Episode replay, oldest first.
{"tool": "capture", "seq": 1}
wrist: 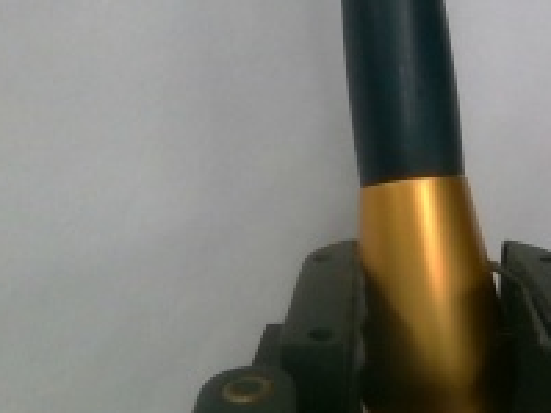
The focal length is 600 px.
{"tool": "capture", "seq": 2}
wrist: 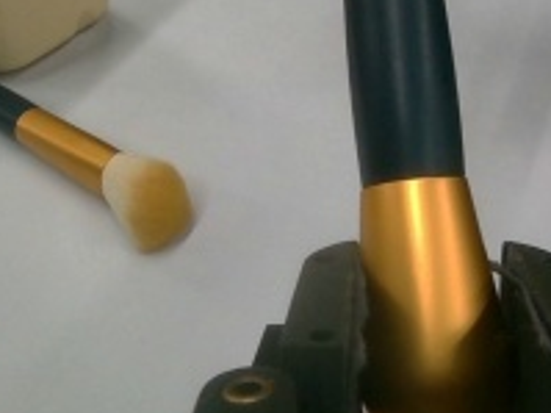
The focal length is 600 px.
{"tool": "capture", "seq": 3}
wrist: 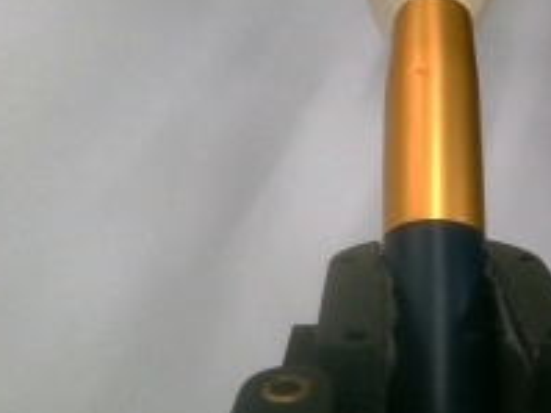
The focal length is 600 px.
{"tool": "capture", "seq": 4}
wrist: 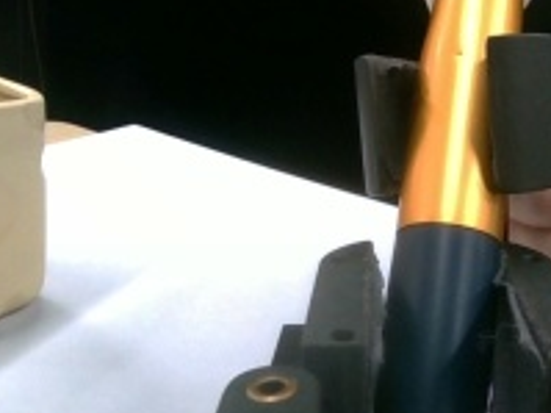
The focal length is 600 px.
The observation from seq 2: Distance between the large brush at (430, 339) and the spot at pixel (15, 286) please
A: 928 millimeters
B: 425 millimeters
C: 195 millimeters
C
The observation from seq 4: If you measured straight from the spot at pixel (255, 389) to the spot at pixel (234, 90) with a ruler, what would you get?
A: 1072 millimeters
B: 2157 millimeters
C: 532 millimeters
A
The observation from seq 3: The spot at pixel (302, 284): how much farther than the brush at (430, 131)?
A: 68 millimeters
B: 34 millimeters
A
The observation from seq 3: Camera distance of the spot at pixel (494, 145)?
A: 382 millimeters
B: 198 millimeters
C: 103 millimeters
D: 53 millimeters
B
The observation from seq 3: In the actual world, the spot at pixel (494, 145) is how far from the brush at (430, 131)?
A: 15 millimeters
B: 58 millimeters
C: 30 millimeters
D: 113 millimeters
D
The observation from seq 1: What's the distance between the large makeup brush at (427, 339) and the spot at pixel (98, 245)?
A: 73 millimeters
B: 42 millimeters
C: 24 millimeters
A
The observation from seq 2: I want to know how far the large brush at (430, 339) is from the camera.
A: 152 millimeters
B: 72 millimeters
B
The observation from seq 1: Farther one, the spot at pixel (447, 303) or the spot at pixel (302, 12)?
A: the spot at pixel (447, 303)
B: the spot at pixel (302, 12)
B
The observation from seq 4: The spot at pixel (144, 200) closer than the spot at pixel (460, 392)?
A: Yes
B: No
B
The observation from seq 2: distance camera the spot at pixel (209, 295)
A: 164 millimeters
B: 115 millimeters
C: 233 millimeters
C
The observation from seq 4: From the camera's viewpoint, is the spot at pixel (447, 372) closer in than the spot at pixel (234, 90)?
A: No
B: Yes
B
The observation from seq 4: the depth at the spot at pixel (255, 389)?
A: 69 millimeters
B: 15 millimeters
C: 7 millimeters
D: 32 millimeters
A
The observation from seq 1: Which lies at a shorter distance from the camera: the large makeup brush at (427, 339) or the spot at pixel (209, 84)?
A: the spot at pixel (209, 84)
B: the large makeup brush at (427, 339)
B
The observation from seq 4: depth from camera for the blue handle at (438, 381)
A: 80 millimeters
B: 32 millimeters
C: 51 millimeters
A
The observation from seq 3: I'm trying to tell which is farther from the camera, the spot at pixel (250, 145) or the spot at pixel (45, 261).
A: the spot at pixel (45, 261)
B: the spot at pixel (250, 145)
B
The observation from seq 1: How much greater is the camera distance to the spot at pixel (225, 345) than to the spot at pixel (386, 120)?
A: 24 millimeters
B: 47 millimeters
B
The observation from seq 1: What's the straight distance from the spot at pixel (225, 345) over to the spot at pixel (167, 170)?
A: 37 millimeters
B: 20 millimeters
A
